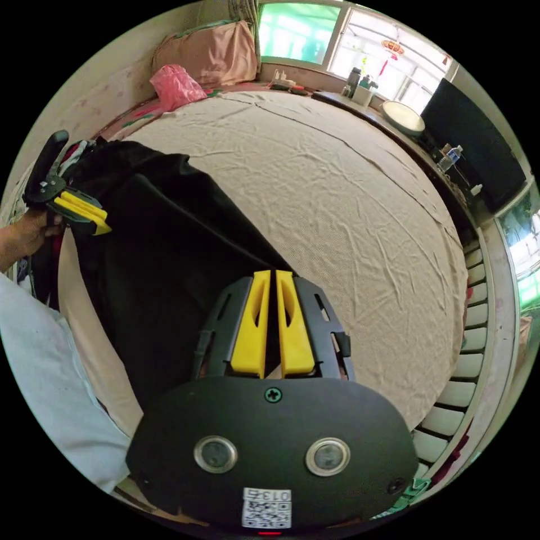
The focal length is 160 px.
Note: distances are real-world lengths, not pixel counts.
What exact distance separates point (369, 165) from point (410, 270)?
12.16 inches

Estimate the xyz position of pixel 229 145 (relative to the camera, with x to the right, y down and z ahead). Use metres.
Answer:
(-0.090, -0.283, 0.271)

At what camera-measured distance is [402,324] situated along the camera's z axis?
0.670ft

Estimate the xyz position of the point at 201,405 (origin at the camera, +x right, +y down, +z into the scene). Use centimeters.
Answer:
(-2.4, 4.5, 4.0)

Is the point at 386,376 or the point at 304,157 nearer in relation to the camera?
the point at 386,376

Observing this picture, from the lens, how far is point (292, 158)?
27.7cm

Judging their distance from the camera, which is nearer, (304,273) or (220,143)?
(304,273)

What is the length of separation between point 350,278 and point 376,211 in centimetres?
17.6

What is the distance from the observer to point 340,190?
0.27 metres

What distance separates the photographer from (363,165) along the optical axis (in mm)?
314

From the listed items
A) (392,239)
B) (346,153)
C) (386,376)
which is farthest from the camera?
(346,153)

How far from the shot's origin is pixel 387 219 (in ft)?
0.87

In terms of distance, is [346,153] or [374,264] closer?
[374,264]

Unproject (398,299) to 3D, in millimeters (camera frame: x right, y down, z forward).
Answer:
(222, 43, 216)

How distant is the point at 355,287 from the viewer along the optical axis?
21.2cm

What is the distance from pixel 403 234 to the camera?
0.856 feet

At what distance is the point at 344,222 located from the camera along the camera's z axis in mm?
243

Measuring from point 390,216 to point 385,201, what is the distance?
42 mm

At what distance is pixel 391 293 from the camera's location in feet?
0.71

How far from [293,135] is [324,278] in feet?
1.25

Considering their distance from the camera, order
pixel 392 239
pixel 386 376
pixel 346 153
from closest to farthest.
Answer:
1. pixel 386 376
2. pixel 392 239
3. pixel 346 153

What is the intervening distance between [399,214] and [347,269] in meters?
0.24

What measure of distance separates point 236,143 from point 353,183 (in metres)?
0.28
